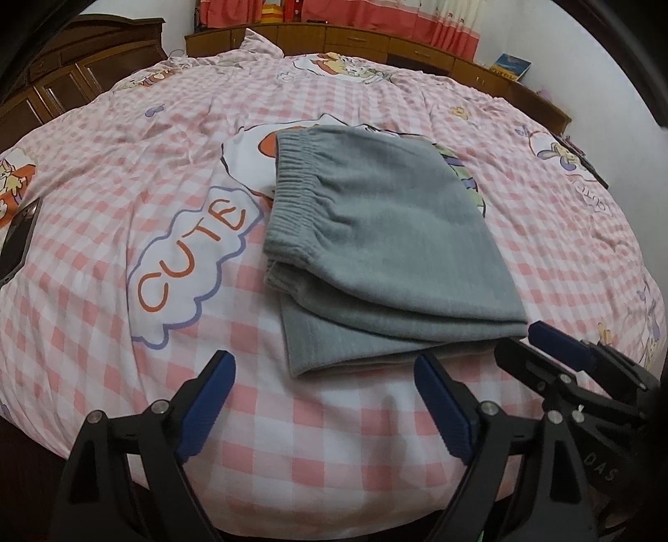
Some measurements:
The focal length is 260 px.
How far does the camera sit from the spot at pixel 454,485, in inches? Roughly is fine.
4 in
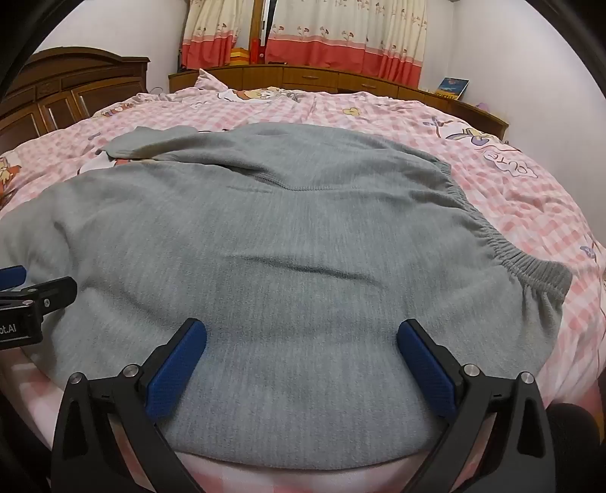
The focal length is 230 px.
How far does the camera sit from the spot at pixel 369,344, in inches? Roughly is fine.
4 in
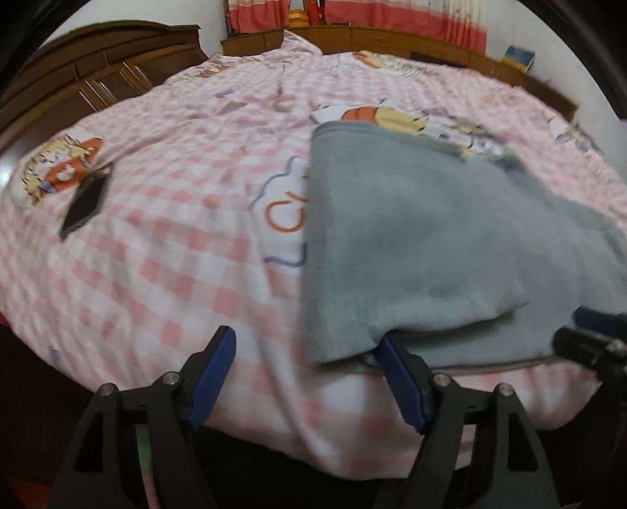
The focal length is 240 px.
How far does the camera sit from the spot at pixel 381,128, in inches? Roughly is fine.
6 in
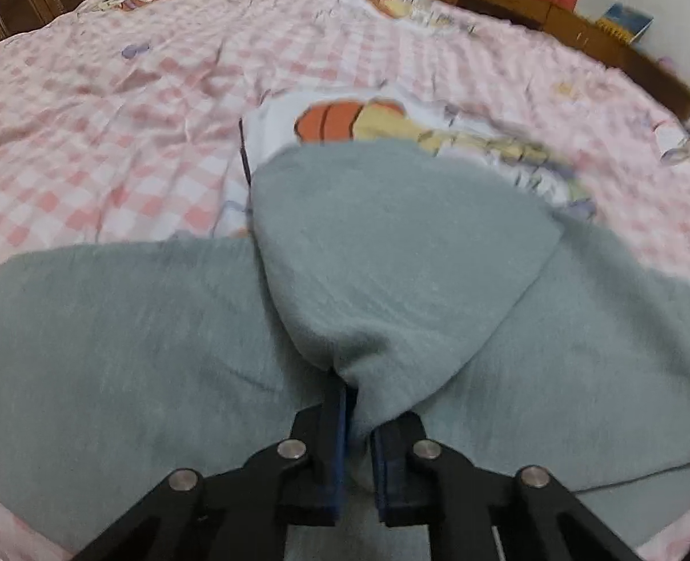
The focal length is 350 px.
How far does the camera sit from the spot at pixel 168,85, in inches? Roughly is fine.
11 in
